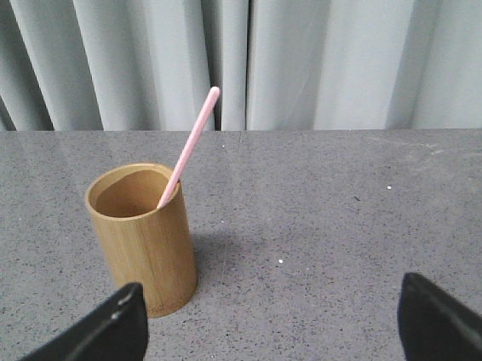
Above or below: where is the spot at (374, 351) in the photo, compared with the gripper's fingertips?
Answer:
In the photo, the spot at (374, 351) is below the gripper's fingertips.
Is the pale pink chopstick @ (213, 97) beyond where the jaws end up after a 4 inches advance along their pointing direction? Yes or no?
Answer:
Yes
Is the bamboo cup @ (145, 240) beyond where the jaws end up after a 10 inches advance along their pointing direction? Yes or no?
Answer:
No
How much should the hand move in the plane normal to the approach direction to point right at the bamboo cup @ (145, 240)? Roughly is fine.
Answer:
Move the gripper 4 inches left and 3 inches down.
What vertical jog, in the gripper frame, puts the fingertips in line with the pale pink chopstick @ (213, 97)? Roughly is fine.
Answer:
It's 1 inch up.
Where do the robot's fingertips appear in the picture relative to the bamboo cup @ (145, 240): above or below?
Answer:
In the picture, the robot's fingertips are below the bamboo cup @ (145, 240).
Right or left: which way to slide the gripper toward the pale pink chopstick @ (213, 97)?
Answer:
The answer is left.
